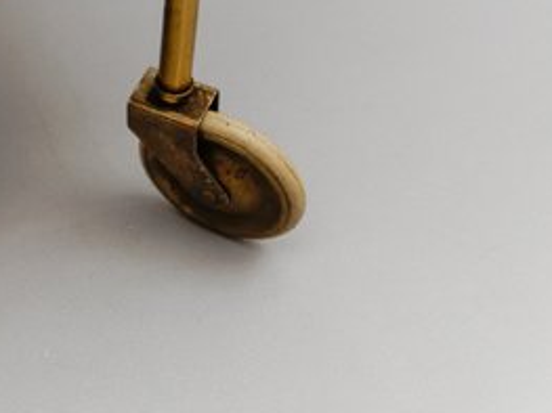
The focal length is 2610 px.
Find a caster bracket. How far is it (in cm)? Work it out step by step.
Location: (177, 135)
Edges: (145, 74), (219, 208)
Size in the image = √((219 - 145)² + (208 - 74)²) = 153 px
Actual size ≈ 4.9 cm
Depth = focal length × actual size / size in the image = 2610 × 4.9 / 153 = 83.6 cm
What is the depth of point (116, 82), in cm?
93.1
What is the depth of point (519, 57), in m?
0.93
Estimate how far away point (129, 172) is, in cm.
89.8
